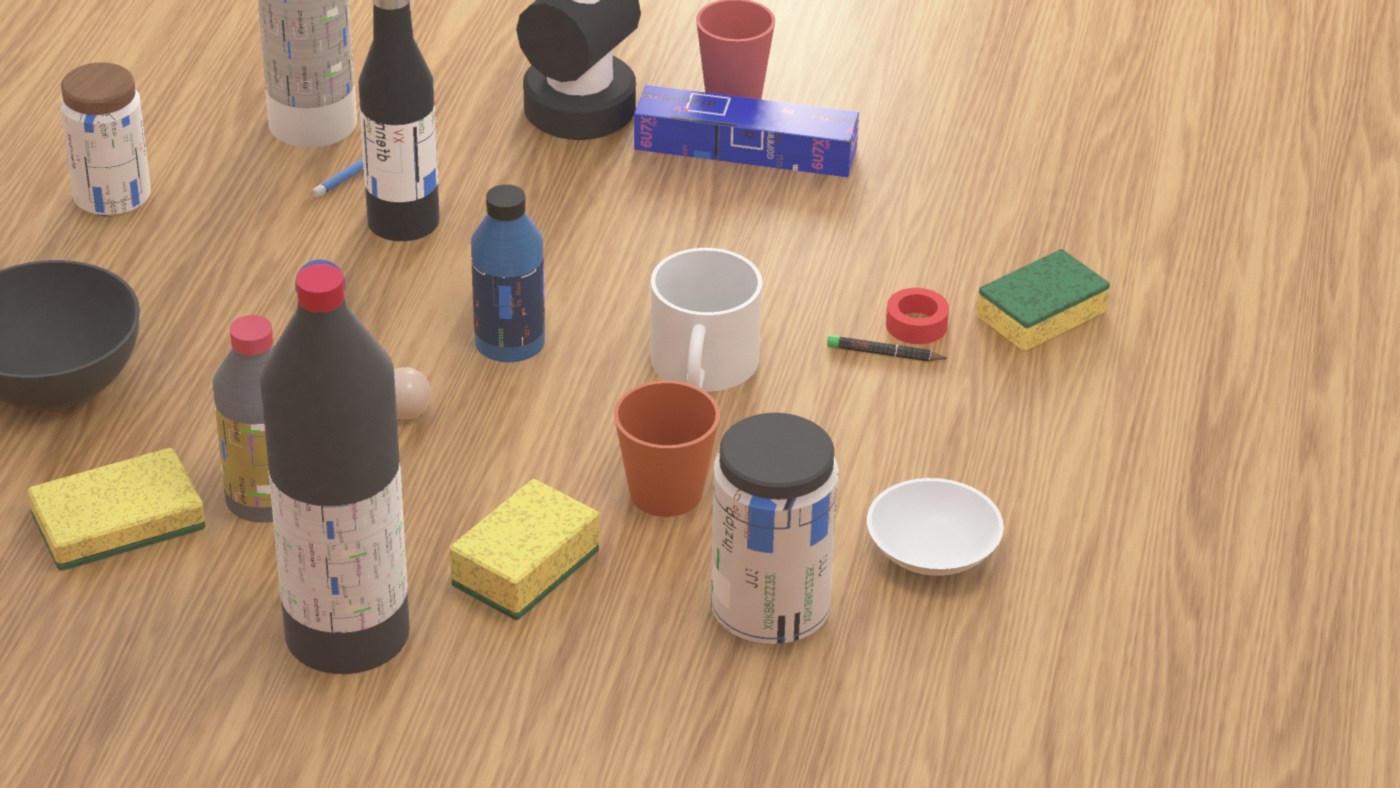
distance from the sponge at (1043,299) to the jar at (104,139) is roughly 2.5 feet
The distance from the camera to the bowl at (63,332) is 7.9 feet.
From the lens, the jar at (104,139) is about 8.2 feet away.
From where the picture was taken, the point at (65,761) is about 6.8 feet away.
The sponge at (1043,299) lies at roughly 8.0 feet from the camera.
Looking through the camera, the point at (464,581) is about 7.2 feet away.
The point at (1156,258) appears at a camera distance of 8.3 feet.
